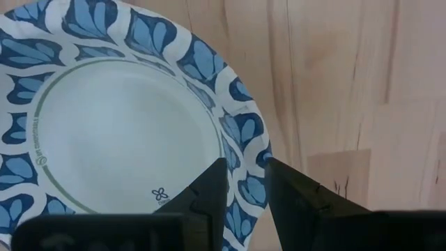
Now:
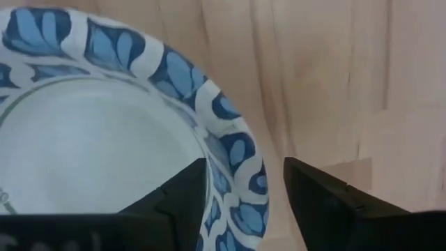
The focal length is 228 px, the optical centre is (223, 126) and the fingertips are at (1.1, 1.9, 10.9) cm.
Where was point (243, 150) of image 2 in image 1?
[253, 129]
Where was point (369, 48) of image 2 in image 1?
[375, 44]
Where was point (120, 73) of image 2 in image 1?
[152, 57]
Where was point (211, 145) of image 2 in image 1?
[225, 124]
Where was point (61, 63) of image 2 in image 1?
[103, 45]
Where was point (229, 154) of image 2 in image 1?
[241, 131]
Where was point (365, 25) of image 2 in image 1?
[372, 23]
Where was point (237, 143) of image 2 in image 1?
[249, 122]
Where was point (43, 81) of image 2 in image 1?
[84, 60]
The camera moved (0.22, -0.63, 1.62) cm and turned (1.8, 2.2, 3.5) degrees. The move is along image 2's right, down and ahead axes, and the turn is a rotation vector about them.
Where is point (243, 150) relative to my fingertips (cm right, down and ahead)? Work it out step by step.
Match in image 1: (253, 129)
Lens distortion: small
Corrected for the turn = (253, 129) rotated by (-1.8, -2.2, -3.5) degrees = (245, 135)
Parallax in y = 135 − 150 = -15 px
Pixels from centre = 135 − 126 = 9 px
Depth = (focal length × move down − pixels from centre × move ahead) / parallax = (228 × (-0.63) − 9 × 1.62) / (-15) = (-143.64 − 14.58) / (-15) = -158.22 / (-15) = 10.5 cm
Right of the camera = (x − centre x) × depth / focal length = (243 − 223) × 10.5 / 228 = 0.9 cm
Down from the camera = (y − centre y) × depth / focal length = (150 − 126) × 10.5 / 228 = 1.1 cm
Offset = (right, down, depth) − fingertips = (0.9, 1.1, 10.5) − (1.1, 1.9, 10.9) = (-0.2, -0.8, -0.4) cm
Between the fingers? yes
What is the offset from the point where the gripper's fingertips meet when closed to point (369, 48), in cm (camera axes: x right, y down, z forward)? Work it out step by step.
Match in image 1: (375, 44)
Lens distortion: small
Corrected for the turn = (375, 44) rotated by (-1.8, -2.2, -3.5) degrees = (356, 45)
Parallax in x = 356 − 369 = -13 px
Pixels from centre = 356 − 223 = 133 px
Depth = (focal length × move right − pixels from centre × move ahead) / parallax = (228 × 0.22 − 133 × 1.62) / (-13) = (50.16 − 215.46) / (-13) = -165.3 / (-13) = 12.7 cm
Right of the camera ≈ 8.3 cm
Down from the camera ≈ -4.4 cm
Offset = (right, down, depth) − fingertips = (8.3, -4.4, 12.7) − (1.1, 1.9, 10.9) = (7.2, -6.3, 1.8) cm
Between the fingers? no
